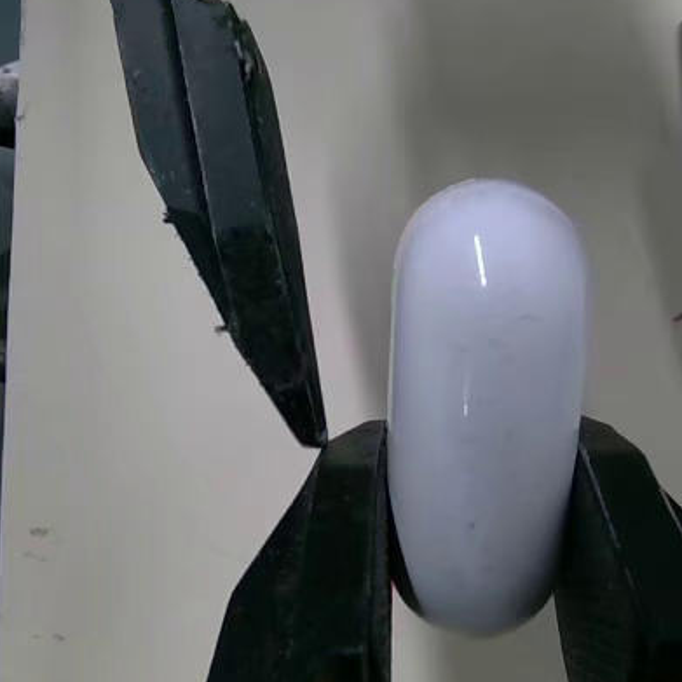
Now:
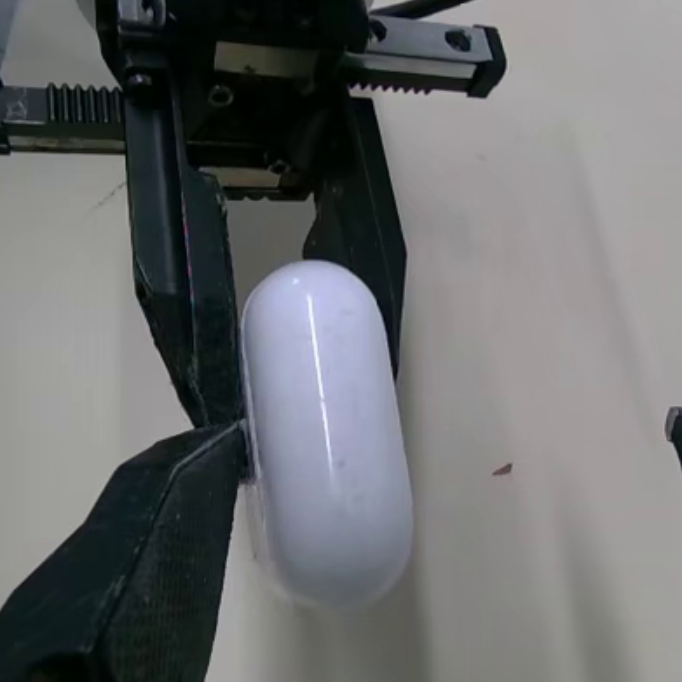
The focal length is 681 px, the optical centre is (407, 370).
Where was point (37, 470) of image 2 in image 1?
[134, 371]
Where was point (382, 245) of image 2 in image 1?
moved
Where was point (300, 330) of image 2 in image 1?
moved
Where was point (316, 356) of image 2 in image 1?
moved
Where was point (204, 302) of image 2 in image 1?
moved
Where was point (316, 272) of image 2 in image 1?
moved
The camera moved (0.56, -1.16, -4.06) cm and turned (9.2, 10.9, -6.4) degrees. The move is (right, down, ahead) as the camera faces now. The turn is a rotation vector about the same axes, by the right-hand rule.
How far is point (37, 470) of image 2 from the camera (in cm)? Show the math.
In image 1: (134, 371)
Lens distortion: small
Corrected for the turn = (134, 371) rotated by (-9.2, -10.9, 6.4) degrees = (-39, 445)
Parallax in x = -39 - 37 = -76 px
Pixels from centre = -39 - 407 = -446 px
Depth = (focal length × move right - pixels from centre × move ahead) / parallax = (681 × 0.56 - (-446) × (-4.06)) / (-76) = (381.36 - 1810.76) / (-76) = -1429.4 / (-76) = 18.8 cm
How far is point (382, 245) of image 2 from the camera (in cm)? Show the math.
In image 1: it moved, so can't triangulate
Depth by eye ≈ 13.7 cm
